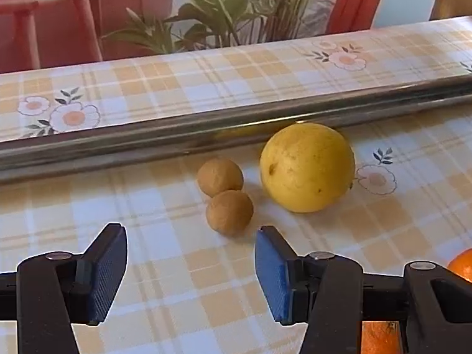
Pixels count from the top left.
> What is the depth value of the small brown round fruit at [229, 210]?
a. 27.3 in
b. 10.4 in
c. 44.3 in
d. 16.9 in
b. 10.4 in
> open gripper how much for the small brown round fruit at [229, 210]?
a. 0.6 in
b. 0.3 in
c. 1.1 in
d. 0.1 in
c. 1.1 in
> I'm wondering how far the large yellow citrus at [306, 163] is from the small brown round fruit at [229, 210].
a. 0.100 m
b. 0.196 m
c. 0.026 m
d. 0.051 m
d. 0.051 m
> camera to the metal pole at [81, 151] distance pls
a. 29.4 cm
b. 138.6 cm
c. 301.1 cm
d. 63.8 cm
a. 29.4 cm
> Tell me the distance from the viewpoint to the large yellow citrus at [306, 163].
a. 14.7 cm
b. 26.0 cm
b. 26.0 cm
